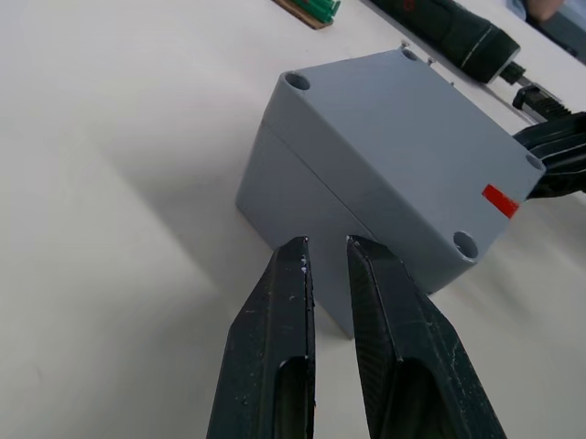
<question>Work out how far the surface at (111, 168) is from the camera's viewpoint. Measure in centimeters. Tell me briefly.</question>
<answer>The surface at (111, 168) sits 12.8 centimeters from the camera.</answer>
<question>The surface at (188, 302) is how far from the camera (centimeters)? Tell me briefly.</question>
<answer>The range from the camera to the surface at (188, 302) is 11.1 centimeters.</answer>
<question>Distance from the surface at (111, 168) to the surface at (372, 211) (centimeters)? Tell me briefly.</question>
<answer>As the crow flies, the surface at (372, 211) to the surface at (111, 168) is 9.3 centimeters.</answer>
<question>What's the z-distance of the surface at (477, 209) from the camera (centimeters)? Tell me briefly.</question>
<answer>From where the picture was taken, the surface at (477, 209) is about 9.8 centimeters away.</answer>
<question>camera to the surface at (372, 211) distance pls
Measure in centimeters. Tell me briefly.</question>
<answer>Along the camera's viewing axis, the surface at (372, 211) is 9.7 centimeters out.</answer>
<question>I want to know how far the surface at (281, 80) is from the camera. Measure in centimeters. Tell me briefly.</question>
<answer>The surface at (281, 80) lies at roughly 9.9 centimeters from the camera.</answer>
